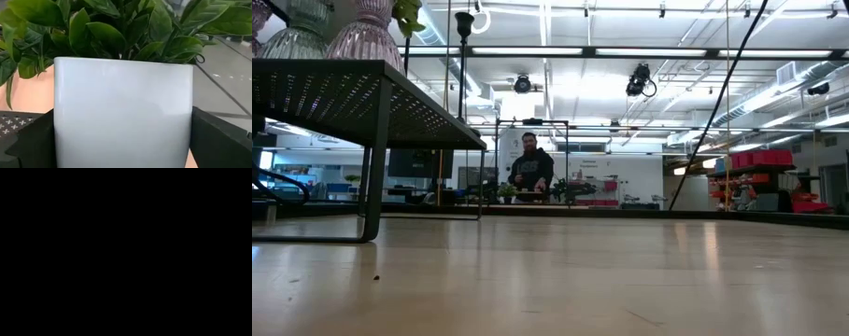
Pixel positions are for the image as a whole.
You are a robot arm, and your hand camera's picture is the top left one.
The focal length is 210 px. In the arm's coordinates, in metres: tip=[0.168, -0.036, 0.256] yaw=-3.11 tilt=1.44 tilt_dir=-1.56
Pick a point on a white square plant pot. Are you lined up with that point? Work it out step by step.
White square plant pot: pixel (123, 121)
Going straight down, the gripper lands at: (126, 118)
Error right in the picture ≈ -0.008 m
Error up in the picture ≈ -0.026 m
Picture right, in the arm's axes = (cos(yaw), sin(yaw)) = (cos(-3.11), sin(-3.11)) = (-1.000, -0.032)
Picture up, in the arm's axes = (-sin(yaw), cos(yaw)) = (0.032, -1.000)
Move = error right · picture right + error up · picture up = -0.008 · (-1.000, -0.032) + (-0.026) · (0.032, -1.000) = (0.007, 0.026) m
New position = tip + move = (0.168, -0.036) + (0.007, 0.026) = (0.175, -0.010) m
Distance to move = √(0.007² + 0.026²) = 0.027 m
Lined up (within 0.02 m)? 0.027 ≥ 0.02, so no
